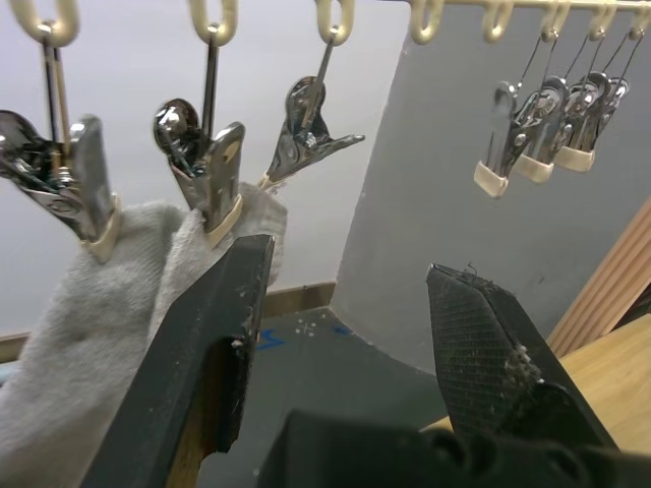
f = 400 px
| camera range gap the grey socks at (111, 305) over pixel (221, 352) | 6.3 centimetres |
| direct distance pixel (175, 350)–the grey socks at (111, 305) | 8.0 centimetres |
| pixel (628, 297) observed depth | 46.7 centimetres |
